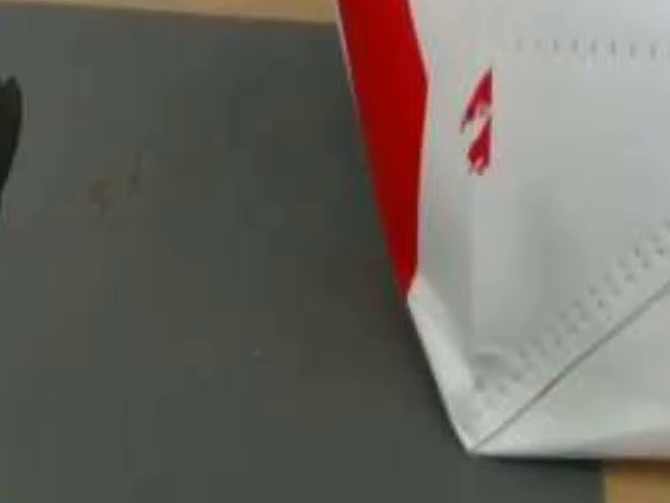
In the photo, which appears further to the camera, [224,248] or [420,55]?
[224,248]

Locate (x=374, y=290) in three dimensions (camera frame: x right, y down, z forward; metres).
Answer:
(0.016, 0.011, 0.355)

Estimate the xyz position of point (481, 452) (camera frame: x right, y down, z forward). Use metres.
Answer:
(0.047, 0.048, 0.279)

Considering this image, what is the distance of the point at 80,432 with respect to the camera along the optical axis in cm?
30.0

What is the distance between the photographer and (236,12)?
2.102ft

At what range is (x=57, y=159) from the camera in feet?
1.509

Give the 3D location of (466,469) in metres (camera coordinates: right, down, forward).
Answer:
(0.042, 0.052, 0.279)

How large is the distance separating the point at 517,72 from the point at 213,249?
0.186m

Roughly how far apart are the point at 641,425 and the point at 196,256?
20.2 centimetres

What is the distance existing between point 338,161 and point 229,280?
0.099 m

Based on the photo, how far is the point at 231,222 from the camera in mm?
404

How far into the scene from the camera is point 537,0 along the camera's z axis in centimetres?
23.3

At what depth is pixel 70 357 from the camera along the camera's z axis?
0.332 m

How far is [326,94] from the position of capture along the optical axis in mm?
512

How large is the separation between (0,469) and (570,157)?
0.663 ft

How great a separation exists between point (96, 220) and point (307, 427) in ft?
0.547

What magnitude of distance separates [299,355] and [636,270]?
0.131 meters

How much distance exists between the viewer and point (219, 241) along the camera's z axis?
1.293 ft

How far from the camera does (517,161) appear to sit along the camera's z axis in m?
0.248
